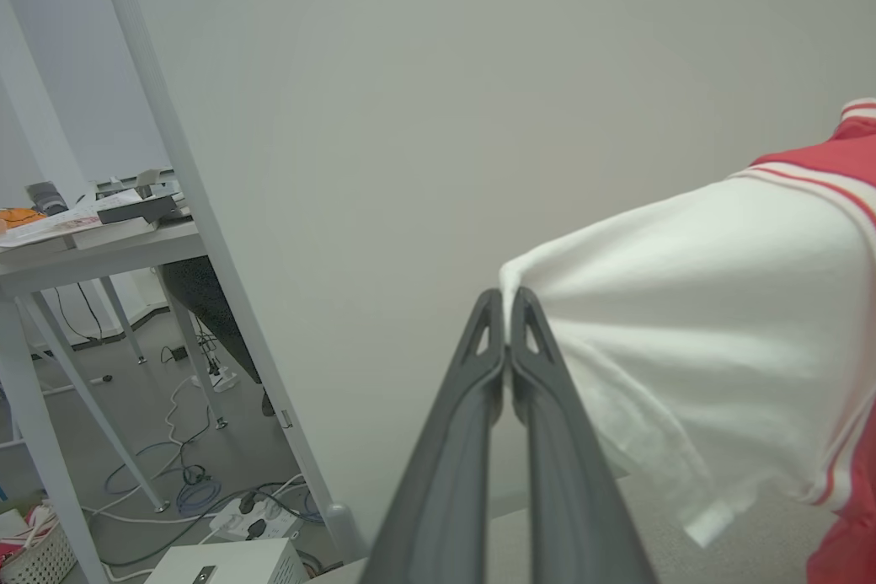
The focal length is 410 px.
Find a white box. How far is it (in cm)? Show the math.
Position in the image: (222, 566)
Edge pixels: (157, 564), (302, 564)
Apparent size = 302 - 157 = 145 px
Physical size ≈ 27.2 cm
Depth = focal length × physical size / apparent size = 410 × 27.2 / 145 = 76.9 cm
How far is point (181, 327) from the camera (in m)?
1.312
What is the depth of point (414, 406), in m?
0.665
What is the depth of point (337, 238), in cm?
54.4
